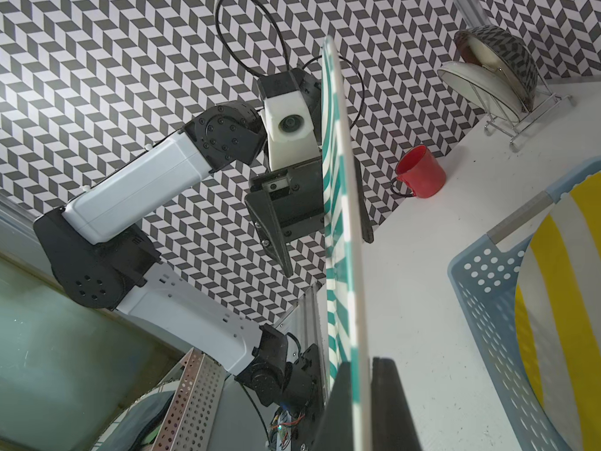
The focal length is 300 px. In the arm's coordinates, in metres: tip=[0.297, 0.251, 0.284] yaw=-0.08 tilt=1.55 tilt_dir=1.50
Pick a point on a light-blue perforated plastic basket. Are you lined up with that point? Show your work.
Light-blue perforated plastic basket: pixel (485, 273)
Going straight down, the gripper lands: below the picture
Gap right in the picture ≈ 0.024 m
Gap up in the picture ≈ 0.233 m
Picture right, in the arm's axes = (cos(yaw), sin(yaw)) = (cos(-0.08), sin(-0.08)) = (0.997, -0.080)
Picture up, in the arm's axes = (-sin(yaw), cos(yaw)) = (0.080, 0.997)
Move = gap right * picture right + gap up * picture up = 0.024 * (0.997, -0.080) + 0.233 * (0.080, 0.997) = (0.043, 0.230) m
New position = tip + move = (0.297, 0.251) + (0.043, 0.230) = (0.340, 0.481) m
Distance to move = sqrt(0.043^2 + 0.230^2) = 0.234 m
Lined up (within 0.02 m)? 0.234 >= 0.02, so no
